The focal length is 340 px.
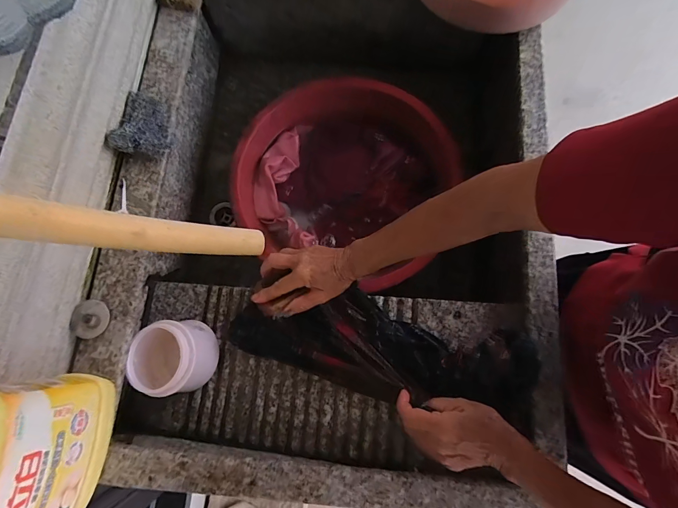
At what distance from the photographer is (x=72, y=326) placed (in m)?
0.42

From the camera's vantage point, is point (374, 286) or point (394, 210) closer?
point (374, 286)

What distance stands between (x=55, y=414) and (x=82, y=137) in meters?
0.30

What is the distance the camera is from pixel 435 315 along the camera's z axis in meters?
0.46

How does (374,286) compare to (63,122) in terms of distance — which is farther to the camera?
(374,286)

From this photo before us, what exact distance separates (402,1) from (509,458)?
2.280ft

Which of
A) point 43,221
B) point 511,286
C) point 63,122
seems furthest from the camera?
point 511,286

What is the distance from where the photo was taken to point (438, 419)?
14.59 inches

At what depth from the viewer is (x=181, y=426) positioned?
19.25 inches

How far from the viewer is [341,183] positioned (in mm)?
620

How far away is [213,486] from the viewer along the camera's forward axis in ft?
1.26

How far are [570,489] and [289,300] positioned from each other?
0.35 metres

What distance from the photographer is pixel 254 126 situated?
22.68 inches

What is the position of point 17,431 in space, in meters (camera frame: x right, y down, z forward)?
(-0.258, 0.143, 0.272)

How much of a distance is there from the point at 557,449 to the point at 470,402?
0.11m

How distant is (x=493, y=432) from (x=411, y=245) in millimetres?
218

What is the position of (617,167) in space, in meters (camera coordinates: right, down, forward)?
(0.190, -0.059, 0.231)

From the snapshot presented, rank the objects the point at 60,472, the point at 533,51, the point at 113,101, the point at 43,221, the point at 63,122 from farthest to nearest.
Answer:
1. the point at 533,51
2. the point at 113,101
3. the point at 63,122
4. the point at 60,472
5. the point at 43,221

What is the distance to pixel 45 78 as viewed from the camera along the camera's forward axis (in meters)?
0.35

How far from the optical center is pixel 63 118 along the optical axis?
36.8 centimetres

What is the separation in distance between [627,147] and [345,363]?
1.208 ft

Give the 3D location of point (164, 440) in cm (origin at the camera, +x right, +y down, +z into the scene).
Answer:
(-23.8, 25.5, 46.4)

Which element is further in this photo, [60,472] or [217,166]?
[217,166]
